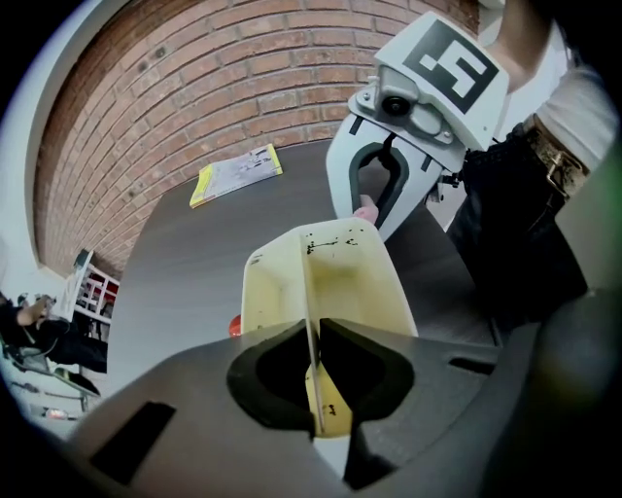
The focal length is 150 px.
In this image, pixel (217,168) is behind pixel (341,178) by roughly 28.9 cm.
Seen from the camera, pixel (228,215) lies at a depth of 28.5 cm.
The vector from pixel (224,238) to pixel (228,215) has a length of 6.3 cm.
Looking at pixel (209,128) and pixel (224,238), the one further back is pixel (209,128).
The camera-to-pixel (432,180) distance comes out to 9.4 cm.
